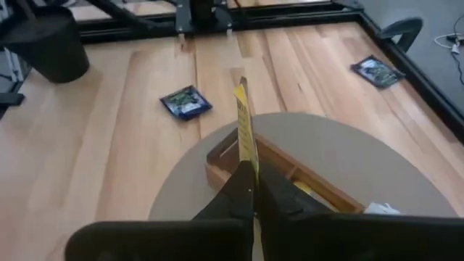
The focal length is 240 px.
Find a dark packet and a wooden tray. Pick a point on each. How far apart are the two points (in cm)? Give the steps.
Dark packet: pixel (184, 102), depth ≈ 39.5 cm
Wooden tray: pixel (222, 155), depth ≈ 28.1 cm
Gap across the image ≈ 10.3 cm
Depth gap = 39.5 - 28.1 = 11.4 cm
Distance = √(gap across the image² + depth gap²) = √(10.3² + 11.4²) = 15.4 cm
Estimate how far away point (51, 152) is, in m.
0.351
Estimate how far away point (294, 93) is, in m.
0.417
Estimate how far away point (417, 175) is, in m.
0.317
